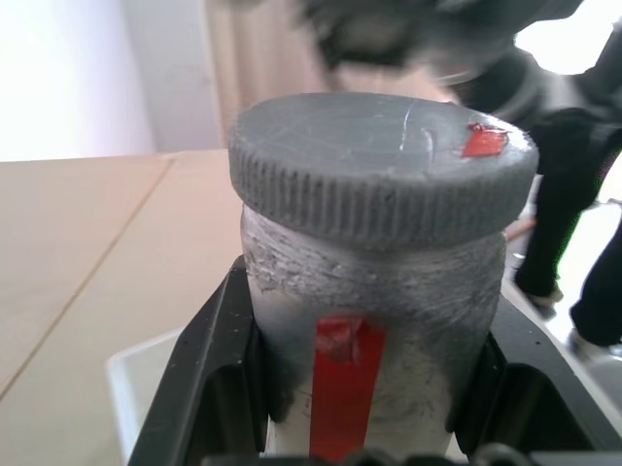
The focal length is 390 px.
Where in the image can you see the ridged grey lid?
[381,164]

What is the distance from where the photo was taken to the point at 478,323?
60 millimetres

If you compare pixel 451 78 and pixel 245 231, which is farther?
pixel 451 78

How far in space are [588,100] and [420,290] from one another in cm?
34.0

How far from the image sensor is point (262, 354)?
67mm

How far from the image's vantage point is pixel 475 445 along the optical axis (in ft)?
0.216

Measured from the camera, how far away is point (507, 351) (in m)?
0.061

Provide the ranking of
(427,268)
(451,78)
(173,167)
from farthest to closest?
(173,167)
(451,78)
(427,268)

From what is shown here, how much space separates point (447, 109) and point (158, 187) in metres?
0.536

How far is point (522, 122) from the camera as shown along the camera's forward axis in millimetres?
292

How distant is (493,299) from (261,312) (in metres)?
0.038

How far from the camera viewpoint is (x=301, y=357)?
0.061 meters

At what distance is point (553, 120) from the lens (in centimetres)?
29.7

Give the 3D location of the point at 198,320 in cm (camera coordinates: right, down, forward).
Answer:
(-2.0, 1.5, 6.7)

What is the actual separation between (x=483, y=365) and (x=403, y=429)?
17 millimetres

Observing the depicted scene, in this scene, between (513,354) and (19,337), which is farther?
(19,337)

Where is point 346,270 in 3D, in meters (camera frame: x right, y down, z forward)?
(0.005, 0.005, 0.054)

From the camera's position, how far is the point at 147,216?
47.0cm
